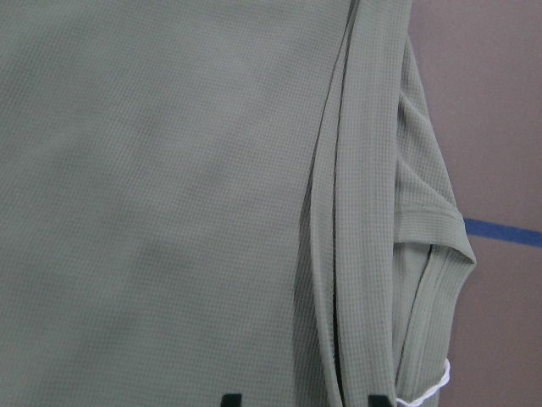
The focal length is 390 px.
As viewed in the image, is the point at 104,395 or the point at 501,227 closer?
the point at 104,395

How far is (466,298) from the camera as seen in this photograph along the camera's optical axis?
22.2cm

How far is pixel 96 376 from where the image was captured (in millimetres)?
186

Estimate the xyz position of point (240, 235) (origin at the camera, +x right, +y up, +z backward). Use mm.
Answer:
(-17, -18, -212)

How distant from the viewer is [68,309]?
0.623 feet

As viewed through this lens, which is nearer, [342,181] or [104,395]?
[104,395]

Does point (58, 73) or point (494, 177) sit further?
point (494, 177)

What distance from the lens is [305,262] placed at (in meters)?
0.213

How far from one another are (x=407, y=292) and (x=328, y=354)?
0.186 ft

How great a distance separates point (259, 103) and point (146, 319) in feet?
0.447

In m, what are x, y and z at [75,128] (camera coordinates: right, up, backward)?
(-0.107, 0.040, -0.214)

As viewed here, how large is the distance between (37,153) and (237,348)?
146 millimetres

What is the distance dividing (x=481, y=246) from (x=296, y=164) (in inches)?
4.71

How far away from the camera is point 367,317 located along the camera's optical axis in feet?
0.677

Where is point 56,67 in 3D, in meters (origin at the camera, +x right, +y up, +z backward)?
(-0.123, 0.077, -0.223)

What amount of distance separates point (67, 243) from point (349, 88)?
0.606ft

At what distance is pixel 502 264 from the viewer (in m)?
0.230

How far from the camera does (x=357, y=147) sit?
235mm

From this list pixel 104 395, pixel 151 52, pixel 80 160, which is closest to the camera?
pixel 104 395

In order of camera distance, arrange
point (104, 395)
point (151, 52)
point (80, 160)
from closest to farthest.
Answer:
point (104, 395)
point (80, 160)
point (151, 52)

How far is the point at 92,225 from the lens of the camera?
7.88 inches

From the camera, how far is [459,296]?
0.221 m
